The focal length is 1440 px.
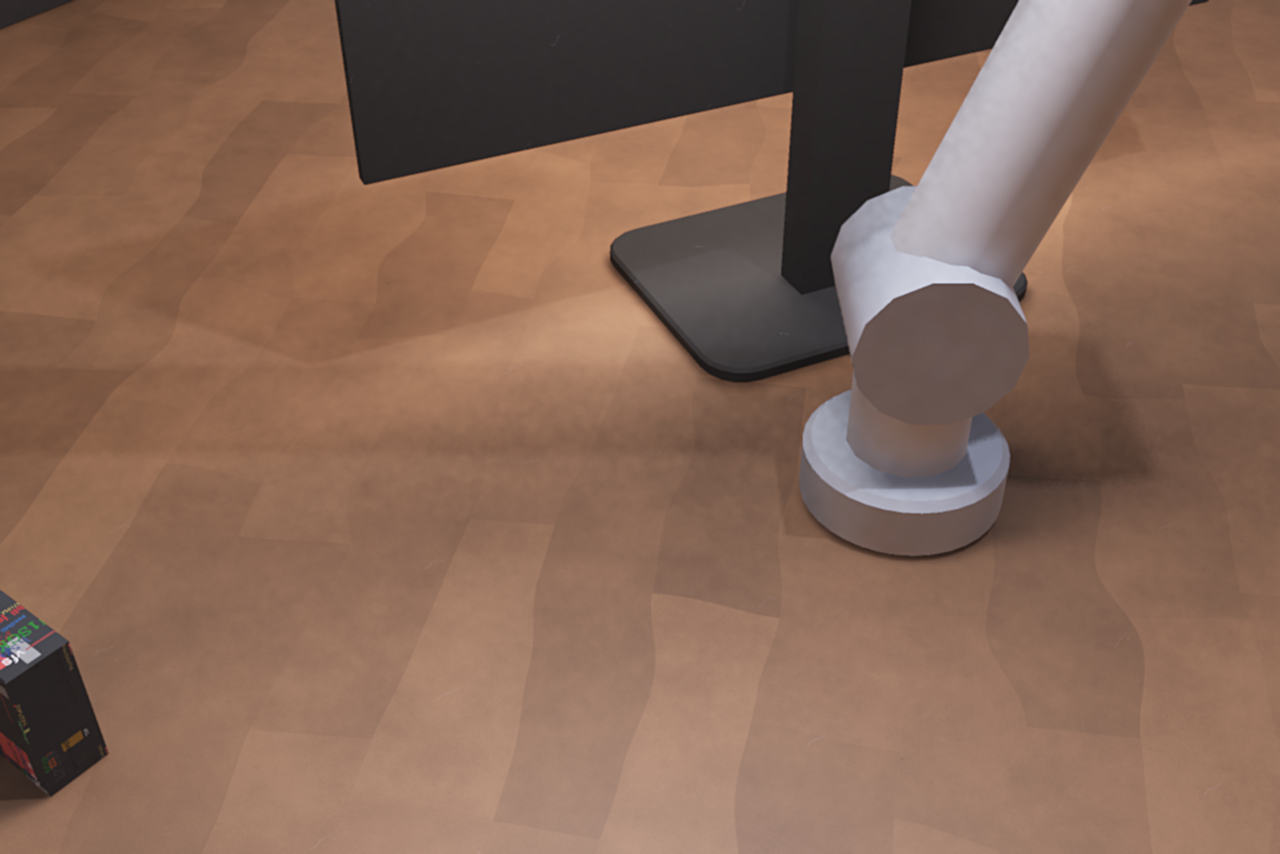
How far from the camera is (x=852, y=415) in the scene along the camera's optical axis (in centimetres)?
69.5

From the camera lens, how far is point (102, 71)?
1.135 metres

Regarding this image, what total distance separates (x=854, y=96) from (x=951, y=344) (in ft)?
0.728

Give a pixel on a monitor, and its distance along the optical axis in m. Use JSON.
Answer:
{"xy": [657, 69], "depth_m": 0.758}

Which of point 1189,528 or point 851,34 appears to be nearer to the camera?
point 1189,528

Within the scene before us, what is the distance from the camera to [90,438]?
770mm

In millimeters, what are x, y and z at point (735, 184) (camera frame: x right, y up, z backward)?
(65, 166, -986)

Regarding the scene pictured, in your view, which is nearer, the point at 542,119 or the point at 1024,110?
the point at 1024,110

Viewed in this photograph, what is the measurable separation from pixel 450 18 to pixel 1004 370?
310mm

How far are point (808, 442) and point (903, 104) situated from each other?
0.463m

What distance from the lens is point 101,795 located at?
23.07 inches

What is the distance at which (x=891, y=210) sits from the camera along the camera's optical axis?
660 mm

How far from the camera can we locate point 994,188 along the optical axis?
59.4 centimetres

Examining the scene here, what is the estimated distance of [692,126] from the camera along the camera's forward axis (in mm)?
1055

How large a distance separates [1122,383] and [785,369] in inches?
7.40

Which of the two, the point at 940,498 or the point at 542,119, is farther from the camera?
the point at 542,119

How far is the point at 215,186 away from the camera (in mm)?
987

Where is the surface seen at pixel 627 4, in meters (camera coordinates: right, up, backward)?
(-0.006, 0.214, -0.729)
